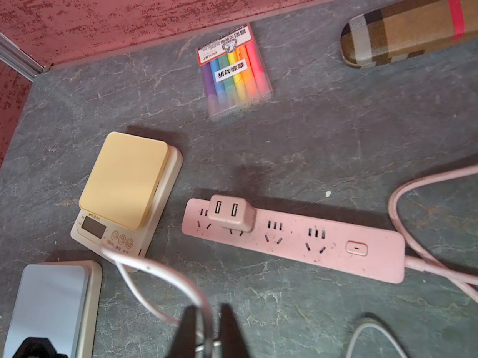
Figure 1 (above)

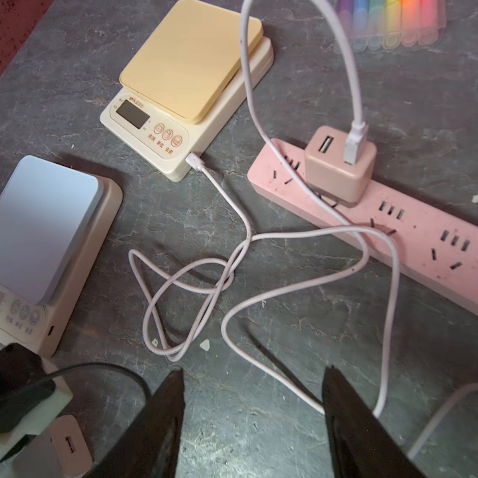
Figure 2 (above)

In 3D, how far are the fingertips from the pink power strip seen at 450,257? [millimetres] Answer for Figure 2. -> 158 mm.
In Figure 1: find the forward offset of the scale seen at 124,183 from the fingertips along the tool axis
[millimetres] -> 271 mm.
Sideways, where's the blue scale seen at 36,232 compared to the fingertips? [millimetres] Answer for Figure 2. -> Left: 213 mm.
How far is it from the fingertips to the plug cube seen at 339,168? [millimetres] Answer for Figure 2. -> 125 mm.
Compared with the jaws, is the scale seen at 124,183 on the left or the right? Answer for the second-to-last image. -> Left.
